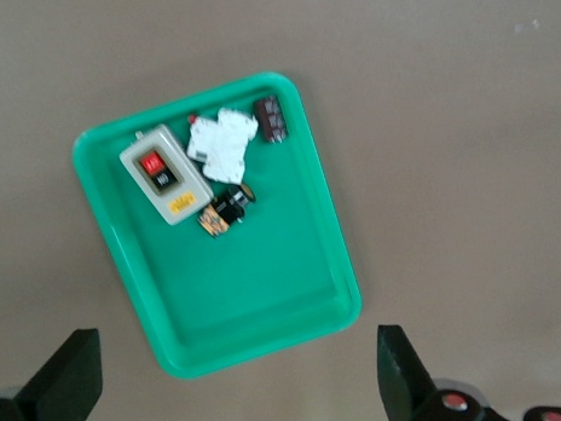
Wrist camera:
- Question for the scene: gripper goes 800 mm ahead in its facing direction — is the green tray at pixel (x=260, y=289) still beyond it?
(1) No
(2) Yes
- (1)
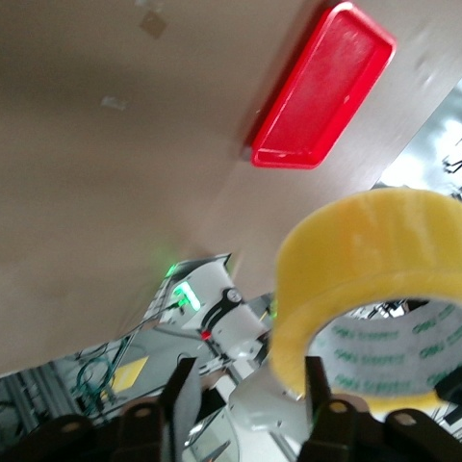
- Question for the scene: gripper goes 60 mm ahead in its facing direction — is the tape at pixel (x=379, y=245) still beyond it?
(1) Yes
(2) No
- (2)
